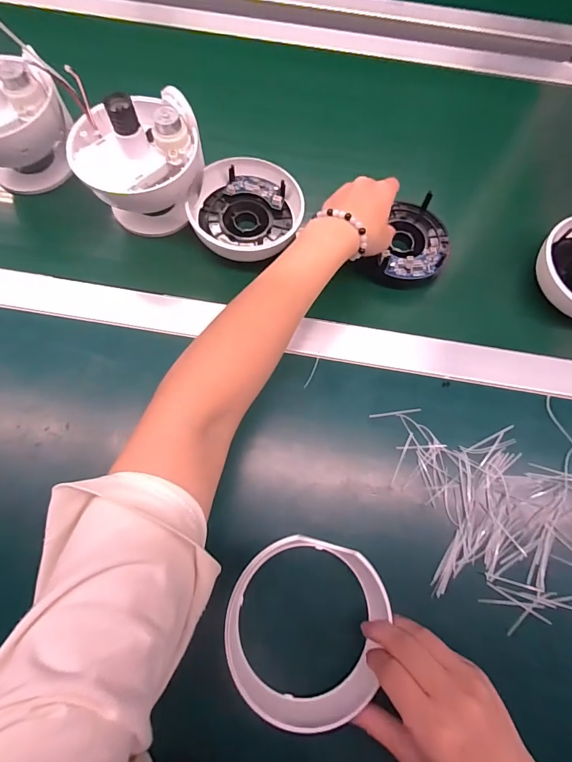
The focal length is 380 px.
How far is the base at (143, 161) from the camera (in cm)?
38.2
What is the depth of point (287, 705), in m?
0.261
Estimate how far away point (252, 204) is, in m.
0.385
